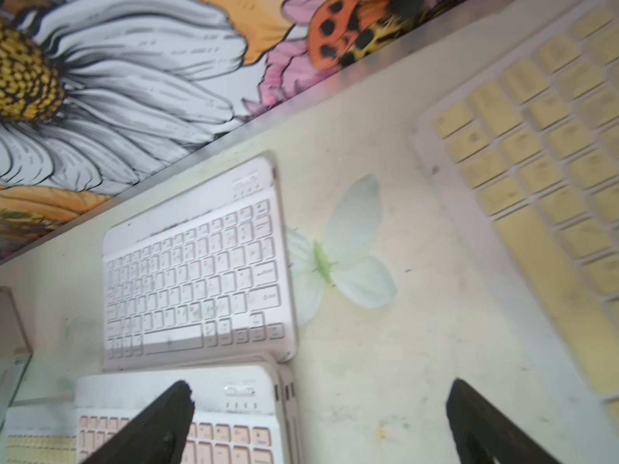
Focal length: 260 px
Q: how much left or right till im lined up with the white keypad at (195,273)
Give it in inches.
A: 4.6 inches left
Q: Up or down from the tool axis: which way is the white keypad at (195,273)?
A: down
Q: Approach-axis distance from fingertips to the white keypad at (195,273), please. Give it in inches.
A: 5.6 inches
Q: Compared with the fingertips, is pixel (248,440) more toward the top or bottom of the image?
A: bottom
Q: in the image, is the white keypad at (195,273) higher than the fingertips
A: yes
